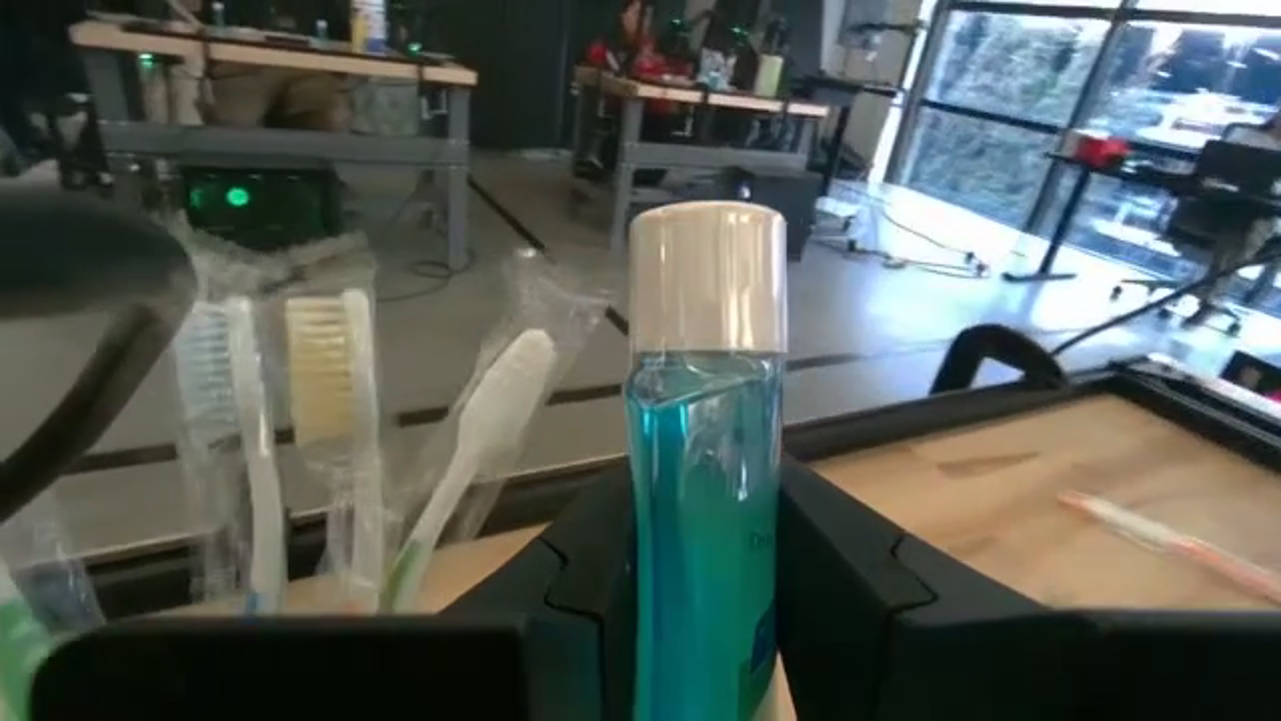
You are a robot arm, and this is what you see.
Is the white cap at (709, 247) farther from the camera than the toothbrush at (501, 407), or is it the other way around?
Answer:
the toothbrush
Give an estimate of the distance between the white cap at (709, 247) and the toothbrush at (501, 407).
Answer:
8.3 cm
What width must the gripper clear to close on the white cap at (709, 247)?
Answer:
2.1 cm
